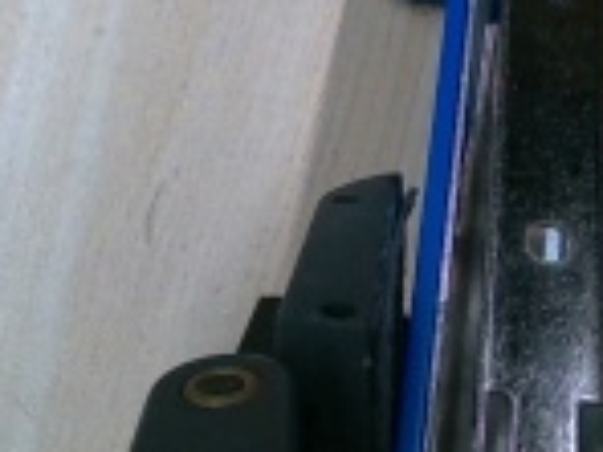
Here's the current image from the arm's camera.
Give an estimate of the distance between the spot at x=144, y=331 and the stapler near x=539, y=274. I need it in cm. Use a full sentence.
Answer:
The vector from the spot at x=144, y=331 to the stapler near x=539, y=274 has a length of 6.5 centimeters.
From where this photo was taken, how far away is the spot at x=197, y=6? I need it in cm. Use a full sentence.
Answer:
From the lens, the spot at x=197, y=6 is about 14.2 centimeters away.
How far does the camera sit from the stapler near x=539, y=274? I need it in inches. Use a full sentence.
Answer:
The stapler near x=539, y=274 has a depth from the camera of 3.3 inches.
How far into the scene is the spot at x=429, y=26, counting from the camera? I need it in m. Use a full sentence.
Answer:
The spot at x=429, y=26 appears at a camera distance of 0.140 meters.
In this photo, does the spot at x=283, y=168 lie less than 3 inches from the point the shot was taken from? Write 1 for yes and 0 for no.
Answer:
0
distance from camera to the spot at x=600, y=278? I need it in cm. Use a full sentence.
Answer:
The camera sees the spot at x=600, y=278 at a depth of 8.3 centimeters.
